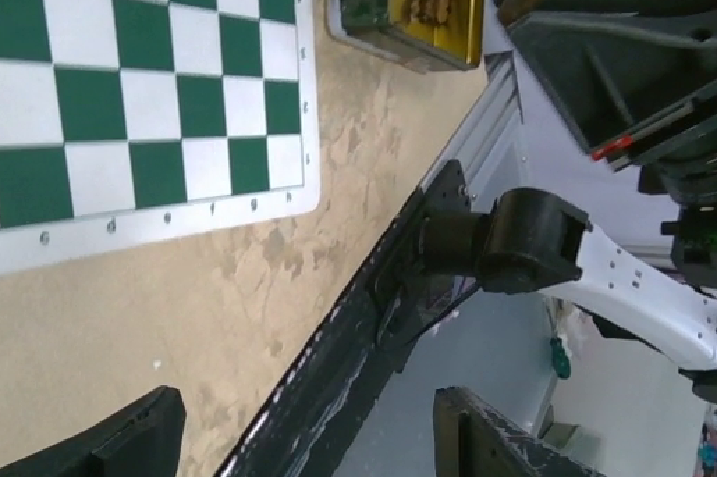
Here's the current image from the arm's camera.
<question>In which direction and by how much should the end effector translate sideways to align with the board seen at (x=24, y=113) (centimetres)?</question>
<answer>14.3 to the left</answer>
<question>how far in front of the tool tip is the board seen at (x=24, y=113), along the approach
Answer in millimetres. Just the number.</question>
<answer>169</answer>
